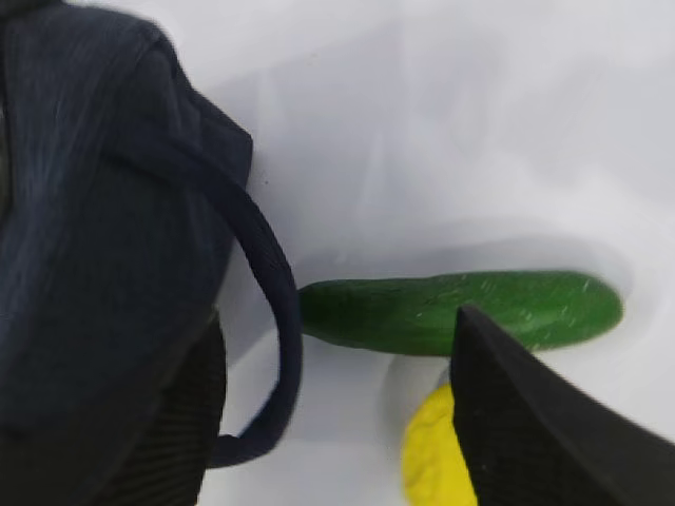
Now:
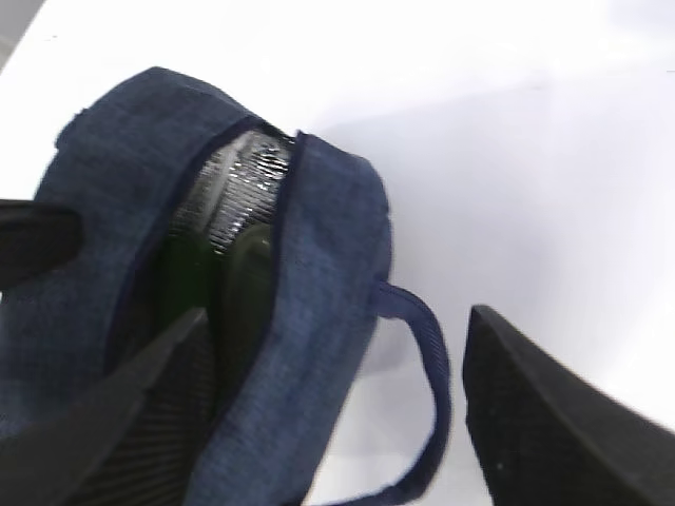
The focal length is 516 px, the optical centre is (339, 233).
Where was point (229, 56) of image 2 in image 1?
out of view
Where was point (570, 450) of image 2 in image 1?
on the gripper
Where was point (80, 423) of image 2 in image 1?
on the gripper
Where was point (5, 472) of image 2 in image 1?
on the gripper
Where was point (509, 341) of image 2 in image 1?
on the gripper
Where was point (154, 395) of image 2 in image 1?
on the gripper
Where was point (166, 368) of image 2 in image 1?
on the gripper
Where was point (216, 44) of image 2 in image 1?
out of view
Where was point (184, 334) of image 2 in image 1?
on the gripper
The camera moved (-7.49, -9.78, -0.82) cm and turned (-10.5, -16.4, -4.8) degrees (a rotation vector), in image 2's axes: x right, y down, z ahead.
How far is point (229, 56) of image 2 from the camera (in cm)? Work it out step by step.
In image 1: out of view, so can't triangulate
Depth: about 56.3 cm
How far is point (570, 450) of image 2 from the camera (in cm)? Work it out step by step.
In image 1: it moves with the camera, so can't triangulate
Depth: about 7.0 cm
